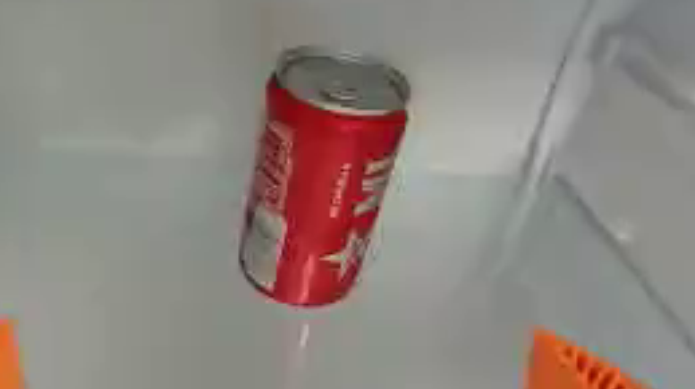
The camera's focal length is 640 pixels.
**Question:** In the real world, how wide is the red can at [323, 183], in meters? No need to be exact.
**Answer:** Approx. 0.05 m

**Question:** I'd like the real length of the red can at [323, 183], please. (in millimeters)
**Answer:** Approx. 114 mm

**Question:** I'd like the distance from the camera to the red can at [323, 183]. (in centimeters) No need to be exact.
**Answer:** Approx. 25 cm

